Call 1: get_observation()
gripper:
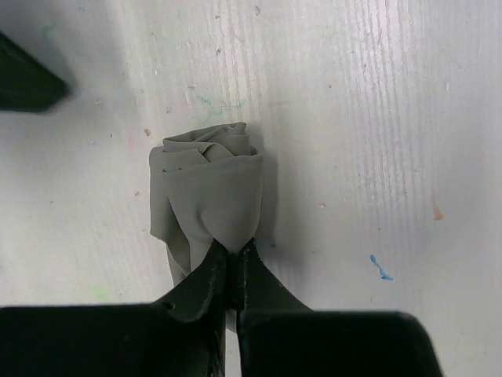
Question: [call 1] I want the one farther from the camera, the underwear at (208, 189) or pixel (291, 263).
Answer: pixel (291, 263)

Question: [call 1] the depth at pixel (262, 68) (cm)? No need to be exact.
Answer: 13 cm

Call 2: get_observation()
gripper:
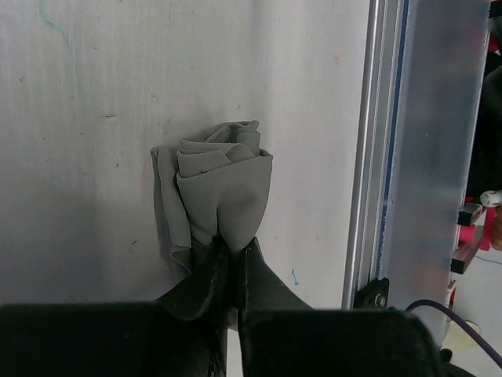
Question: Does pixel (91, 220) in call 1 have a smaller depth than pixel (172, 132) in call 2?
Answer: no

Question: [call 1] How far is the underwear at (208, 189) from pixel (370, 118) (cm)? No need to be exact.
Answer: 8 cm

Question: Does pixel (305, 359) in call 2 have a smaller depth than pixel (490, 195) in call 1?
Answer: yes

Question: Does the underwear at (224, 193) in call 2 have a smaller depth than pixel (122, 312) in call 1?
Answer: no

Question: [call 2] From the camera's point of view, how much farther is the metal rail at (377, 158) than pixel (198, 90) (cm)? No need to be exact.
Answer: 15 cm

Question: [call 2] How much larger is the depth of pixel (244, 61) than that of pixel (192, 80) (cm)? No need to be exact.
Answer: 2 cm

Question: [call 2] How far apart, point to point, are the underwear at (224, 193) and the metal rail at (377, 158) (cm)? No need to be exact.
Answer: 22 cm

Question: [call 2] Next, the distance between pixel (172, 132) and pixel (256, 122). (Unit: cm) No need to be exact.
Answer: 4 cm

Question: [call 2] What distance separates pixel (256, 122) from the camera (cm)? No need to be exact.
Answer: 13 cm

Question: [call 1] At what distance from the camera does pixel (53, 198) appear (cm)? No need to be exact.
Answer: 17 cm

